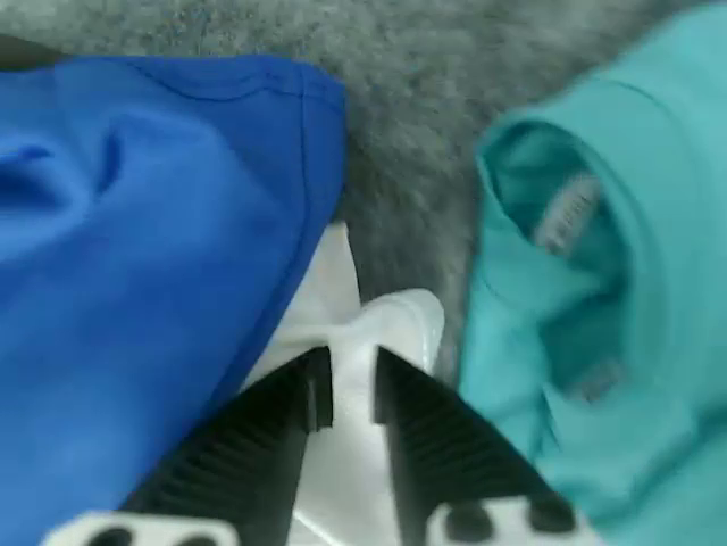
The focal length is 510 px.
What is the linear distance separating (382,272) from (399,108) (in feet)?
0.167

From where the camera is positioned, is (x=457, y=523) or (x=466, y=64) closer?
(x=457, y=523)

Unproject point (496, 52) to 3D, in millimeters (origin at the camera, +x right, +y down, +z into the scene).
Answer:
(40, -64, 150)

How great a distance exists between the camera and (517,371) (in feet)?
0.513

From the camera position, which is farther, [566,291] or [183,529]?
[566,291]

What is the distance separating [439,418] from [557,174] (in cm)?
8.4

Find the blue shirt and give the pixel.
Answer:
(138,251)

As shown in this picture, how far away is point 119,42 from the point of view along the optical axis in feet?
0.538

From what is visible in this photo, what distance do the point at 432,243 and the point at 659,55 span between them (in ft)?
0.258

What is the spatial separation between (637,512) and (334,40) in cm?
16.5

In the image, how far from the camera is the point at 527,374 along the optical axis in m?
0.156

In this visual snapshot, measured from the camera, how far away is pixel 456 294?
16.4cm

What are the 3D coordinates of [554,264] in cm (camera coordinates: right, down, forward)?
(5.6, -0.3, 14.8)

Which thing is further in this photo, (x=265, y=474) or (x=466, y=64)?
(x=466, y=64)

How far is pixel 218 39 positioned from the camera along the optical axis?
160 mm

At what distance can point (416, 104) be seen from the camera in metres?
0.155

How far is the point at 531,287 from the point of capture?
0.491 ft

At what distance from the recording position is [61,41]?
0.166 metres
